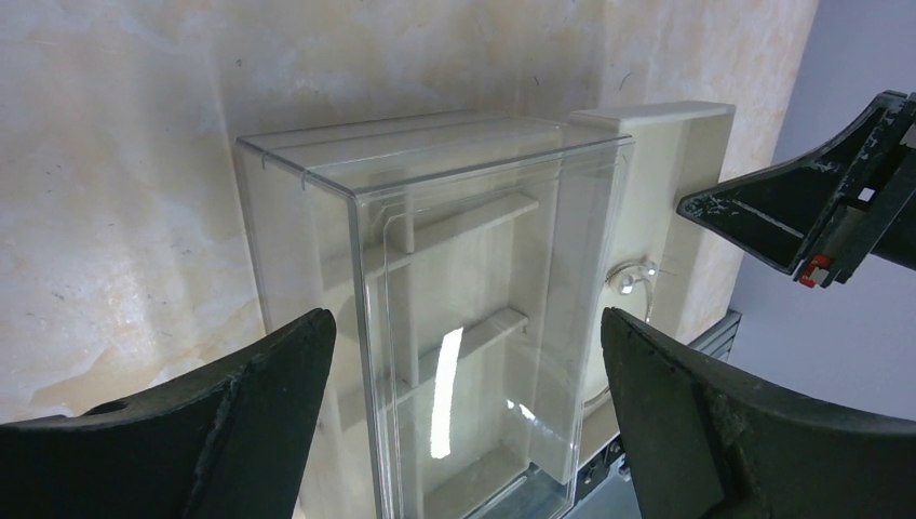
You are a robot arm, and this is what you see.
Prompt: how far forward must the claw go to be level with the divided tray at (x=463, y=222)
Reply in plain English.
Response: 3.0 inches forward.

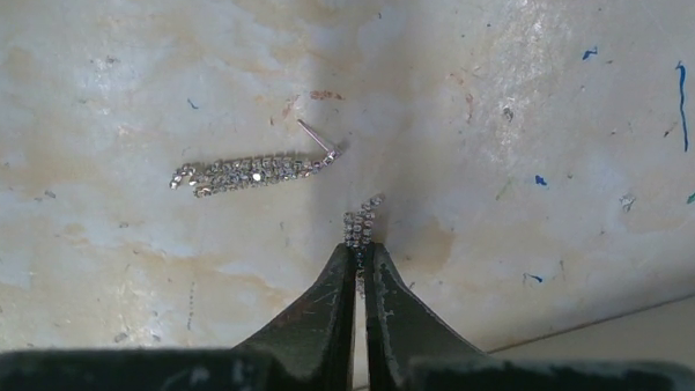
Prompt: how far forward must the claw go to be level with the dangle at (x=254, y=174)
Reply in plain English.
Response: 0.5 inches forward.

